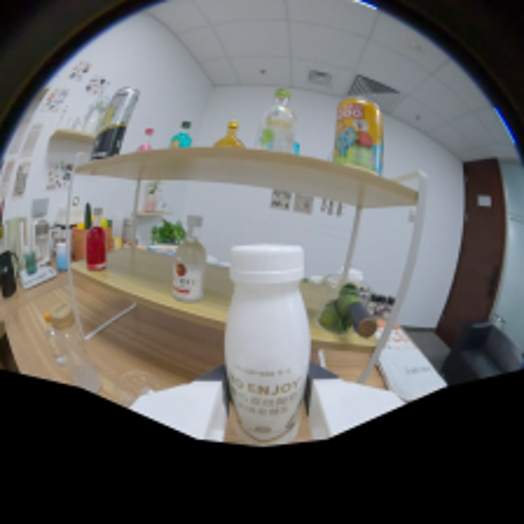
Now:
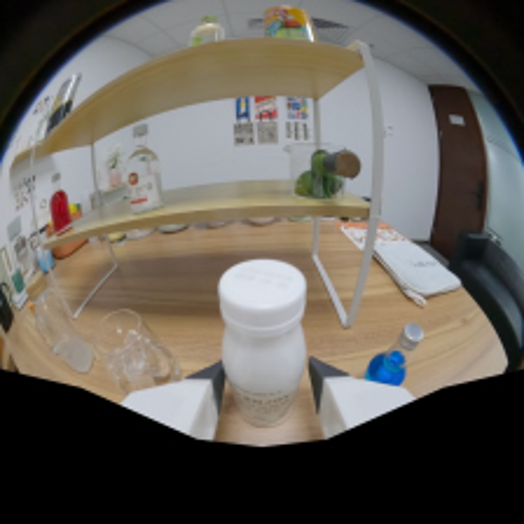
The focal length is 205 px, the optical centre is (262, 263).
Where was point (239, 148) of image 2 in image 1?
[274, 211]
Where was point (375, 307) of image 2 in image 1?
hidden
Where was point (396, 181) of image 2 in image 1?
[415, 268]
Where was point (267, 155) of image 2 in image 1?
[299, 225]
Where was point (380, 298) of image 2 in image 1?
hidden
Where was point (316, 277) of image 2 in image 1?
hidden
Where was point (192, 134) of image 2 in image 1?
[234, 185]
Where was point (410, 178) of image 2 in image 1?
[429, 266]
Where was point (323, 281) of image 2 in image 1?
hidden
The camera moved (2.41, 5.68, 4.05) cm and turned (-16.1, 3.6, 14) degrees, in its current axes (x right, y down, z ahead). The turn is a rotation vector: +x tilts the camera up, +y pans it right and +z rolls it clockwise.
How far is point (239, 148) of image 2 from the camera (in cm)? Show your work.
In image 1: (274, 211)
Lens distortion: too large to triangulate
Depth ≈ 171.0 cm
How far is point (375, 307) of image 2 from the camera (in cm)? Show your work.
In image 1: hidden, so can't triangulate
Depth ≈ 27.5 cm
